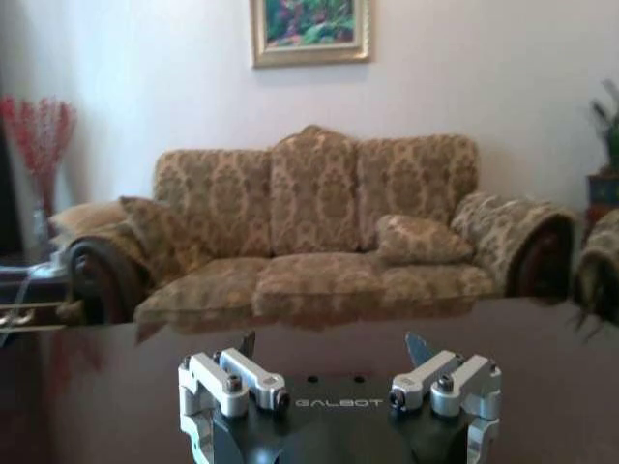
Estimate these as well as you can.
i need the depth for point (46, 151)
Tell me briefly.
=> The depth of point (46, 151) is 2.16 meters.
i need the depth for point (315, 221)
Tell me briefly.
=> The depth of point (315, 221) is 1.97 meters.
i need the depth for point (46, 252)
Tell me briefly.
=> The depth of point (46, 252) is 1.96 meters.
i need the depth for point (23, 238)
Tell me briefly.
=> The depth of point (23, 238) is 2.39 meters.
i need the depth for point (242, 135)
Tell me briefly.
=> The depth of point (242, 135) is 2.28 meters.
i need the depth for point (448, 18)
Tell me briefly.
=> The depth of point (448, 18) is 2.16 meters.
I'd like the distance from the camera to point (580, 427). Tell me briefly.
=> Looking through the camera, point (580, 427) is about 0.54 meters away.
